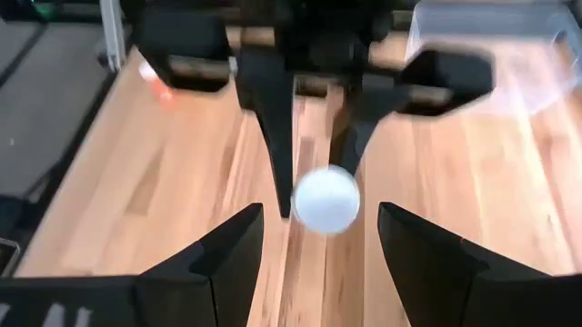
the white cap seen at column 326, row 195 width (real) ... 28 mm
